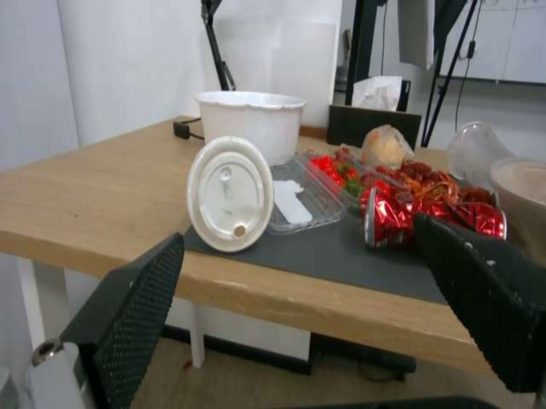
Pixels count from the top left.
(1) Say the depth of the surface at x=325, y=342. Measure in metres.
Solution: Roughly 1.128 metres from the viewpoint.
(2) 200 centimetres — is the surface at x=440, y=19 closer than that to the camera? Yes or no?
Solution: Yes.
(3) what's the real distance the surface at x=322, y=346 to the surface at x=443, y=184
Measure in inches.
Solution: roughly 33.3 inches
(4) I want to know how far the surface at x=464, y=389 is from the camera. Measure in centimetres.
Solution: Close to 109.7 centimetres.
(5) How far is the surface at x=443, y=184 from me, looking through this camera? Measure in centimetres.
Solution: The camera is 40.6 centimetres from the surface at x=443, y=184.
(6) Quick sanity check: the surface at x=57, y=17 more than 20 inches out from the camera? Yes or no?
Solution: Yes.
